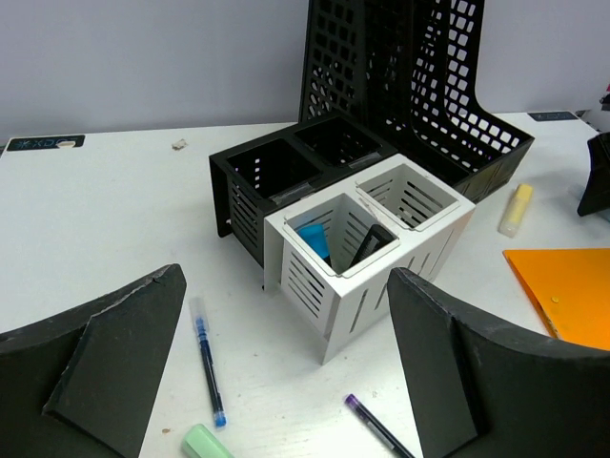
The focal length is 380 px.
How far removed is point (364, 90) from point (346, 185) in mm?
147

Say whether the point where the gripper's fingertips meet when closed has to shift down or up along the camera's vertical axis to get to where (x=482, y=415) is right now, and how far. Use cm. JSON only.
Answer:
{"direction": "down", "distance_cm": 2.0}

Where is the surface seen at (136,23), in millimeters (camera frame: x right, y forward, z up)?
(-230, 528, 298)

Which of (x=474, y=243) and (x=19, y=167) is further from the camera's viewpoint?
(x=19, y=167)

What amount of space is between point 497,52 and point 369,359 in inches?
24.44

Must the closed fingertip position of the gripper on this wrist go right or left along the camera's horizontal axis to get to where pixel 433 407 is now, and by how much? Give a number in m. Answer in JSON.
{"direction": "right", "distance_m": 0.042}

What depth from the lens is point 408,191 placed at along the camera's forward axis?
1.404 ft

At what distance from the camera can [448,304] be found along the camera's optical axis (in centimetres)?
10.0

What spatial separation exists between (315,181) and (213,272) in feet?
0.566

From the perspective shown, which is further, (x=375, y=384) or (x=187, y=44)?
(x=187, y=44)

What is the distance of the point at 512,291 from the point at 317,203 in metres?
0.293

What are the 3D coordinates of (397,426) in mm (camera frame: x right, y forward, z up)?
(95, 352, -184)

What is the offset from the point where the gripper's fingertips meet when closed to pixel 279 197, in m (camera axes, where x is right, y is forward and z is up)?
(-0.012, 0.213, 0.050)

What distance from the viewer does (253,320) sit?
16.40 inches

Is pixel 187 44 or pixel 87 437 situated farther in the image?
pixel 187 44

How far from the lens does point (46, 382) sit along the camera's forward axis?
0.233 feet

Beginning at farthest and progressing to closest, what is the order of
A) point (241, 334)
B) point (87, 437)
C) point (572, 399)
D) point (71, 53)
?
1. point (71, 53)
2. point (241, 334)
3. point (87, 437)
4. point (572, 399)

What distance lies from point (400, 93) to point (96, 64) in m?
0.452

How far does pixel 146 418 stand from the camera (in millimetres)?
117

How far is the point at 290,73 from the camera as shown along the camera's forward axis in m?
0.638

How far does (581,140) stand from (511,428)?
874 millimetres

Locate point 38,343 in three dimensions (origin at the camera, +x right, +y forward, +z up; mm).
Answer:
(-51, 73, -22)

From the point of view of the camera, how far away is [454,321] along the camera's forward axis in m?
0.089

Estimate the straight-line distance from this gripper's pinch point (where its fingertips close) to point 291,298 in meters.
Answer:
0.265

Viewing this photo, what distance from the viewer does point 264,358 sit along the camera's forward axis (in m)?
0.388

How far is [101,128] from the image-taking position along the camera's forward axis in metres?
0.631

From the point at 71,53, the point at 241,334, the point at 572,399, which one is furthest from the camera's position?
the point at 71,53
